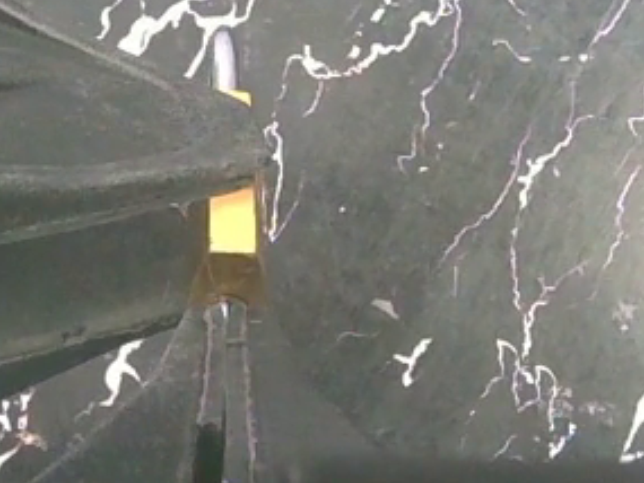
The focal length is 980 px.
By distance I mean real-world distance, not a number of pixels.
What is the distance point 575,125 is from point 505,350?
7.1cm

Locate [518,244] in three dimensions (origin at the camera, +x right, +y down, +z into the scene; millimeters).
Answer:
(59, 1, 302)

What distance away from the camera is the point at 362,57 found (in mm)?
331

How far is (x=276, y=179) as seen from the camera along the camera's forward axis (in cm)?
33.5

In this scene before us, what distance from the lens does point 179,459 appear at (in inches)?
3.35

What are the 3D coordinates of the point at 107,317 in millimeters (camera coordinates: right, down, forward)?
(-39, 13, 174)

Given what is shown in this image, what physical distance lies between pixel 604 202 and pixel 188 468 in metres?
0.234

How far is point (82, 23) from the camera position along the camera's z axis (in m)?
0.376

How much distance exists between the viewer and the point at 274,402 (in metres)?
0.102

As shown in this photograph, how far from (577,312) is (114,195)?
0.617 feet

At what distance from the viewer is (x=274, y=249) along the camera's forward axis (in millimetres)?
331

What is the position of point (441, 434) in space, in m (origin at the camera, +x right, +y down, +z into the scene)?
(0.035, 0.058, 0.301)

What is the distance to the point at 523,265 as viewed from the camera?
0.301m

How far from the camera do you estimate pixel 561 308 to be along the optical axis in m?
0.295

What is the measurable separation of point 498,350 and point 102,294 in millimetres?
156

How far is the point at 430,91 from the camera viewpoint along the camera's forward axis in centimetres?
32.1

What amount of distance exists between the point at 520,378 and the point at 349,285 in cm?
6.1
